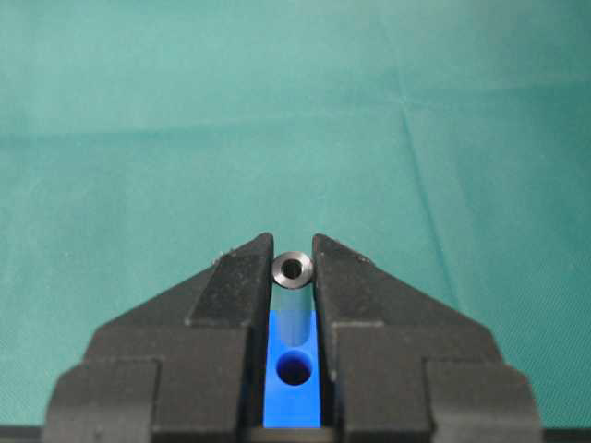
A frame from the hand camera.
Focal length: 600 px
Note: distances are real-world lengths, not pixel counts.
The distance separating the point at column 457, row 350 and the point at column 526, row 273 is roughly 9 inches.
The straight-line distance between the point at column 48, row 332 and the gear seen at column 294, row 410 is 5 inches.
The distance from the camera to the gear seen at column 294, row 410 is 9 inches.
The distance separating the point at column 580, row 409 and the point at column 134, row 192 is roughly 9 inches.
